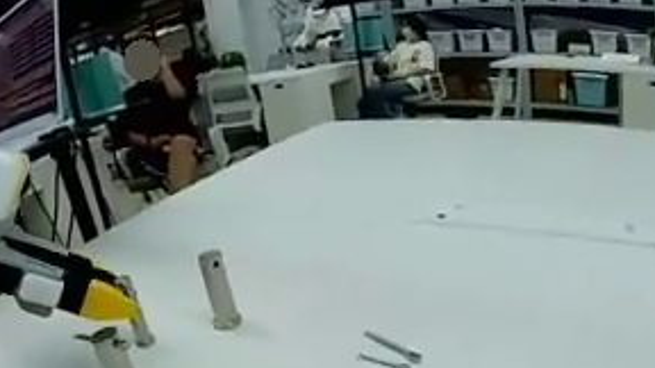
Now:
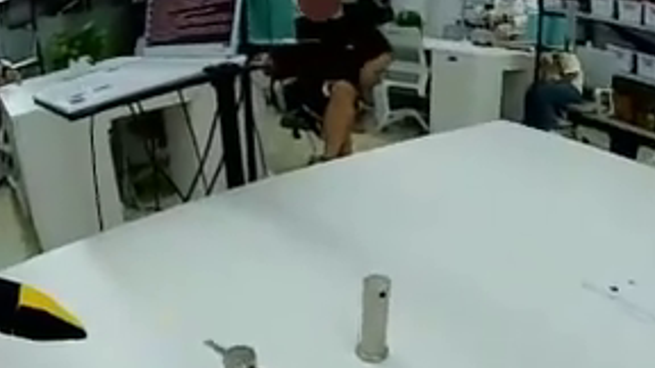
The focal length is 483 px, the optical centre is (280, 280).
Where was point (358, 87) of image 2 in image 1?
[195, 136]
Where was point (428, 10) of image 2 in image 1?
[249, 46]
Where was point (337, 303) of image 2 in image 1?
[191, 297]
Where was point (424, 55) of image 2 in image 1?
[252, 90]
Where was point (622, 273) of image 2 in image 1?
[449, 202]
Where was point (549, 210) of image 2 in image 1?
[374, 177]
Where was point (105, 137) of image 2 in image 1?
out of view
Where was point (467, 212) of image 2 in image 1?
[297, 199]
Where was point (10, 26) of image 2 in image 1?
out of view
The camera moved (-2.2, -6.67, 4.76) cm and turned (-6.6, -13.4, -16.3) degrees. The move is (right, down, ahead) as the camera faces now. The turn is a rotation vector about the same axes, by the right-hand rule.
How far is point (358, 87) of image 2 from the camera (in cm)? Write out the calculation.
Same point in image 1: (195, 136)
Lens distortion: too large to triangulate
Estimated depth ~ 226.8 cm
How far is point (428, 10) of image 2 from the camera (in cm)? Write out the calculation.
Same point in image 1: (249, 46)
Lens distortion: too large to triangulate
Estimated depth ~ 533.4 cm
